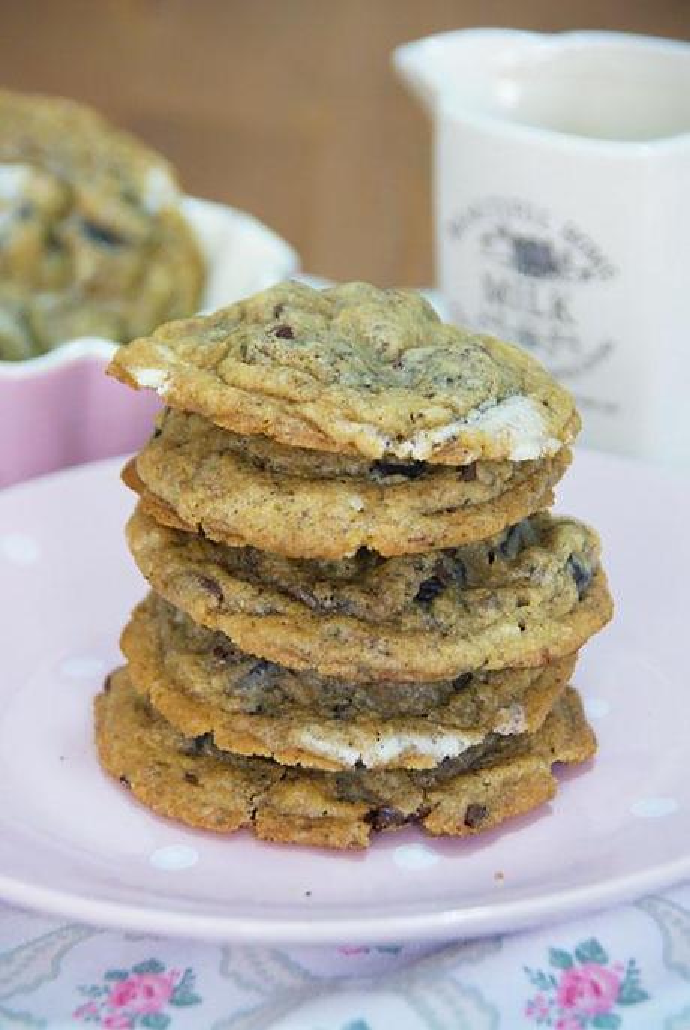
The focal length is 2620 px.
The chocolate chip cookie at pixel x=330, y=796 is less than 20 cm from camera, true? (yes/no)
No.
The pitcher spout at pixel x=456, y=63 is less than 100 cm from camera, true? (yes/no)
Yes.
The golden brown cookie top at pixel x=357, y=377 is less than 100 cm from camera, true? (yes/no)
Yes.
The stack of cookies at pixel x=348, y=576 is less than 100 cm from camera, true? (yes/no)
Yes.
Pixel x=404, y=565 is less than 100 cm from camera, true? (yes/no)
Yes.
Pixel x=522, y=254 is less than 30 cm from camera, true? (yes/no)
No.
